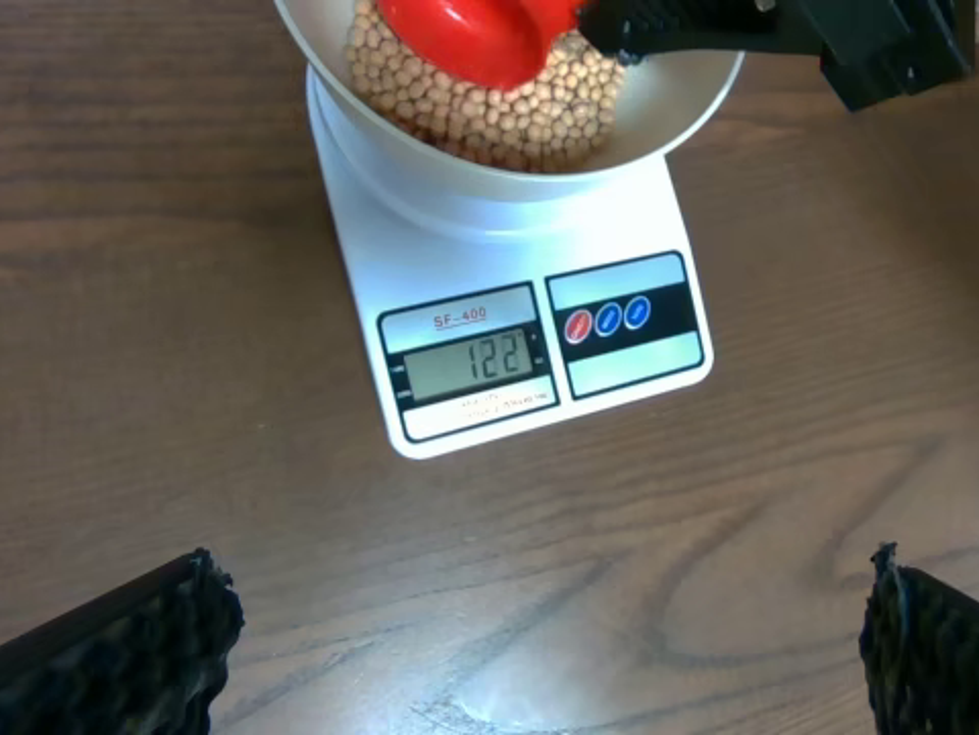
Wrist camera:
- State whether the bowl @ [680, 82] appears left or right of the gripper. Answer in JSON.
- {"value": "right"}
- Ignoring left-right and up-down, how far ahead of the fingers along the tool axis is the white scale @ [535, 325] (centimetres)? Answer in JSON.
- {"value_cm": 19.5}
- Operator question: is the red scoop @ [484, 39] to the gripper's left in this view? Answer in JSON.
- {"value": true}
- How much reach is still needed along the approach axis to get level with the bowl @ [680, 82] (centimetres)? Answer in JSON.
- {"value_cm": 20.2}
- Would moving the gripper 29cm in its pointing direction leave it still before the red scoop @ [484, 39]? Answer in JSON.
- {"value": false}
